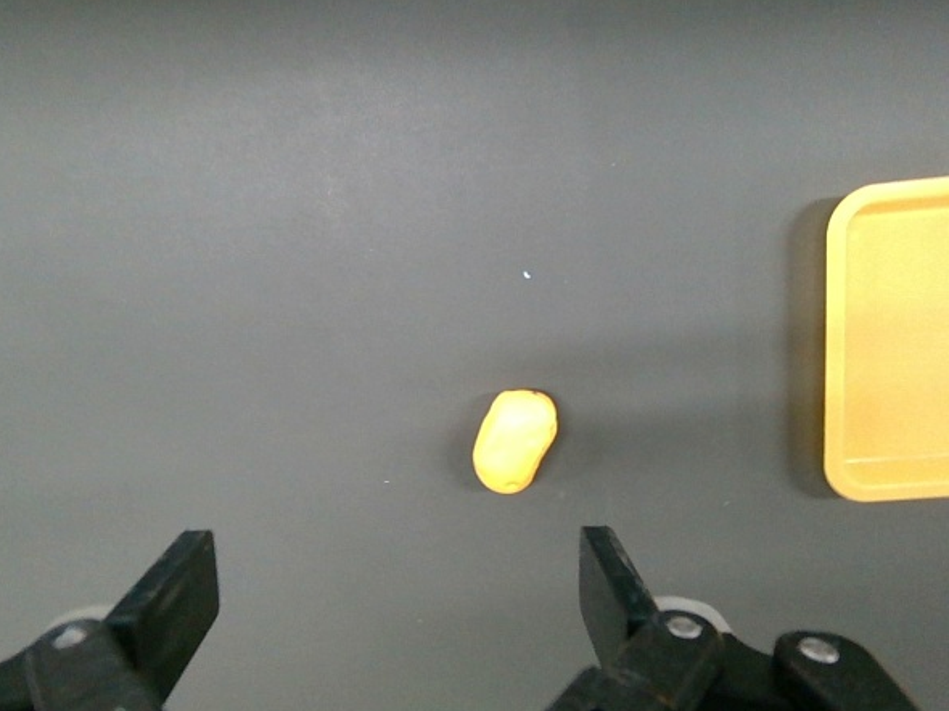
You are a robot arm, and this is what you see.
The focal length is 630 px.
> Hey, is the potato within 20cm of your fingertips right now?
no
